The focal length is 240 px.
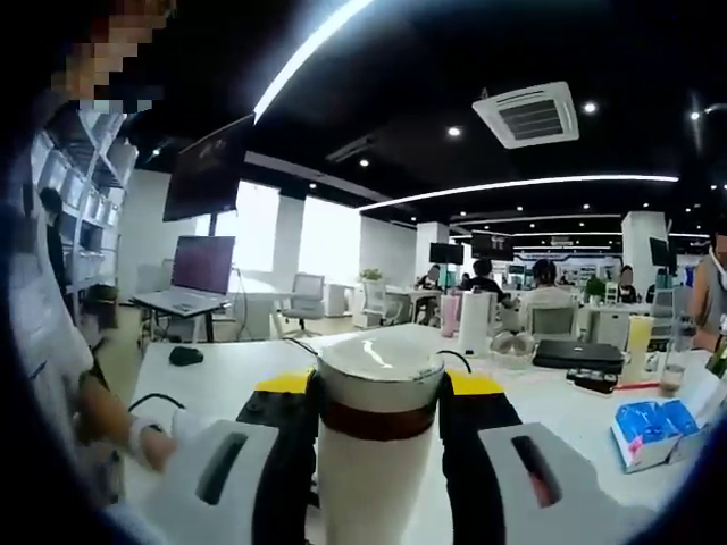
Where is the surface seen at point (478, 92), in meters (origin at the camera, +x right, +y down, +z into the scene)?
(1.072, -1.801, 1.852)

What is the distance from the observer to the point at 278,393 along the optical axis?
0.080 meters

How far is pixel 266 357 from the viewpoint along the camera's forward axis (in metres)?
0.584

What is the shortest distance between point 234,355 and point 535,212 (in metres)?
5.711

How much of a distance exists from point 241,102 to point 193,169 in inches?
87.30

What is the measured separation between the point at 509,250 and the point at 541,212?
2725mm

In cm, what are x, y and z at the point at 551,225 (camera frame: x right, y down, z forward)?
(437.6, -99.7, 476.7)

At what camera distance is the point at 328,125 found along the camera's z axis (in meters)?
2.835

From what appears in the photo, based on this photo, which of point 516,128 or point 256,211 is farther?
point 256,211

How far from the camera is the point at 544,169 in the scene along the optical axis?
2.889 metres

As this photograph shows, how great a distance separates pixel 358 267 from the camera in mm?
5533

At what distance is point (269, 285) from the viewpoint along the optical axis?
3.999 meters

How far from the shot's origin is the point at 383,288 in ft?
11.312

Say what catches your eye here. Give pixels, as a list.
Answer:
- cup lid [378, 375]

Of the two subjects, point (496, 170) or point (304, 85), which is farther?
point (496, 170)

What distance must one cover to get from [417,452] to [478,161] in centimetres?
392.0

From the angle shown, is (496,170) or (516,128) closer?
(516,128)

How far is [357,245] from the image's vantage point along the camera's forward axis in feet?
18.670
